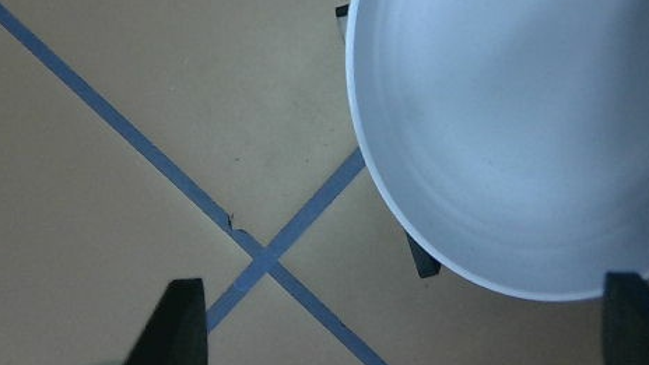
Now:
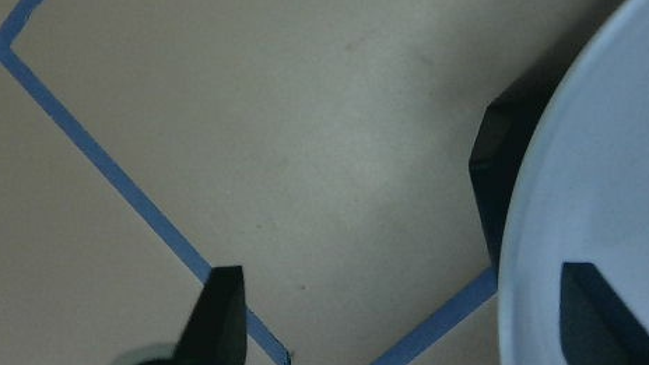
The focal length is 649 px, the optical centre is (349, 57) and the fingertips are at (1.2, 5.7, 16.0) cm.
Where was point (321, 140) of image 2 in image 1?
[244, 40]
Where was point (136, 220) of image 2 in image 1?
[97, 120]
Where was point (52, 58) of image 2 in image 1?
out of view
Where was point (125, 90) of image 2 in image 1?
[82, 14]
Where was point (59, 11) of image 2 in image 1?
out of view
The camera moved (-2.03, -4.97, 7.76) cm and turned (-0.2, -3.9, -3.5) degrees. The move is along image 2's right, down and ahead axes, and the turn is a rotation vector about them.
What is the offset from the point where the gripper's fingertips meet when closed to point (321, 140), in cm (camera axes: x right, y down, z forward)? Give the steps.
Match in image 1: (244, 40)
Lens distortion: small
Without the rotation = (244, 40) rotated by (0.2, 3.9, 3.5) degrees = (290, 33)
Disparity in y = 33 − 140 = -107 px
Pixels from centre = 33 − 57 = -24 px
Depth = (focal length × move down − pixels from centre × move ahead) ÷ disparity = (649 × (-4.97) − (-24) × 7.76) ÷ (-107) = (-3225.53 − (-186.24)) ÷ (-107) = -3039.29 ÷ (-107) = 28.4 cm
Right of the camera = (x − centre x) × depth ÷ focal length = (321 − 349) × 28.4 ÷ 649 = -1.2 cm
Down from the camera = (y − centre y) × depth ÷ focal length = (140 − 57) × 28.4 ÷ 649 = 3.6 cm
From the fingertips = (right, down, depth) − fingertips = (-1.2, 3.6, 28.4) − (1.2, 5.7, 16.0) = (-2.4, -2.1, 12.4) cm
Between the fingers? no
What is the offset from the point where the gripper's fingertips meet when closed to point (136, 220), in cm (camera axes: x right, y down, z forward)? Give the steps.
Match in image 1: (97, 120)
Lens distortion: small
Without the rotation = (97, 120) rotated by (0.2, 3.9, 3.5) degrees = (143, 102)
Disparity in y = 102 − 220 = -118 px
Pixels from centre = 102 − 57 = 45 px
Depth = (focal length × move down − pixels from centre × move ahead) ÷ disparity = (649 × (-4.97) − 45 × 7.76) ÷ (-118) = (-3225.53 − 349.2) ÷ (-118) = -3574.73 ÷ (-118) = 30.3 cm
Right of the camera = (x − centre x) × depth ÷ focal length = (136 − 349) × 30.3 ÷ 649 = -9.9 cm
Down from the camera = (y − centre y) × depth ÷ focal length = (220 − 57) × 30.3 ÷ 649 = 7.6 cm
From the fingertips = (right, down, depth) − fingertips = (-9.9, 7.6, 30.3) − (1.2, 5.7, 16.0) = (-11.1, 1.9, 14.3) cm
Between the fingers? no
